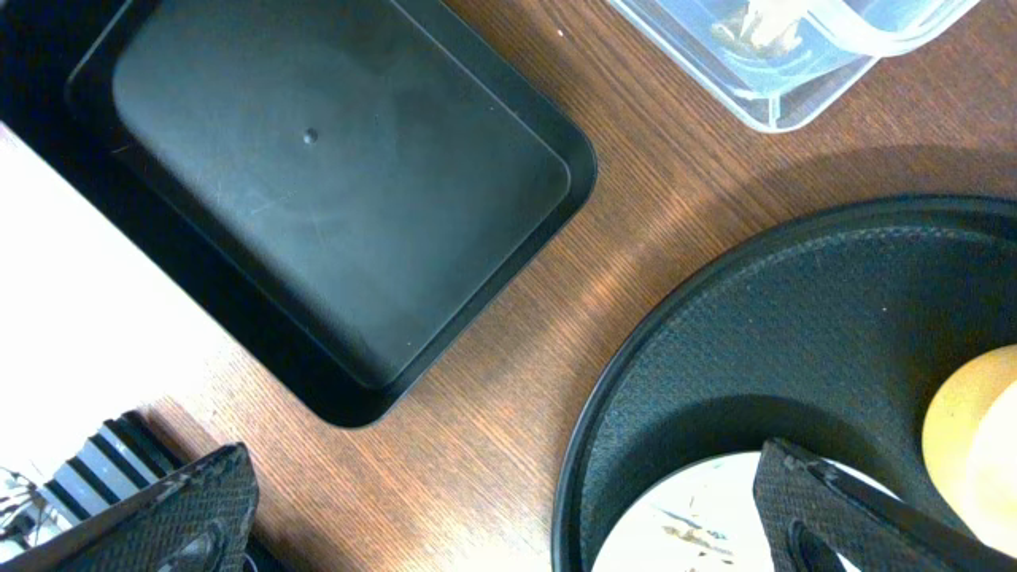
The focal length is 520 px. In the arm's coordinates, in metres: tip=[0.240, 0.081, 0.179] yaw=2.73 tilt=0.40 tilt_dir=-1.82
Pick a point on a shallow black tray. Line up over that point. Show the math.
Shallow black tray: at (803, 347)
Where the gripper would land: (530, 325)
Error right in the picture ~ 0.146 m
Error up in the picture ~ -0.007 m
Picture right, in the arm's axes = (cos(yaw), sin(yaw)) = (cos(2.73), sin(2.73)) = (-0.916, 0.400)
Picture up, in the arm's axes = (-sin(yaw), cos(yaw)) = (-0.400, -0.916)
Move = error right * picture right + error up * picture up = 0.146 * (-0.916, 0.400) + (-0.007) * (-0.400, -0.916) = (-0.131, 0.065) m
New position = tip + move = (0.240, 0.081) + (-0.131, 0.065) = (0.109, 0.146) m
Length of the move = sqrt((-0.131)**2 + 0.065**2) = 0.146 m
Lined up to begin with (within 0.02 m)? 0.146 >= 0.02, so no
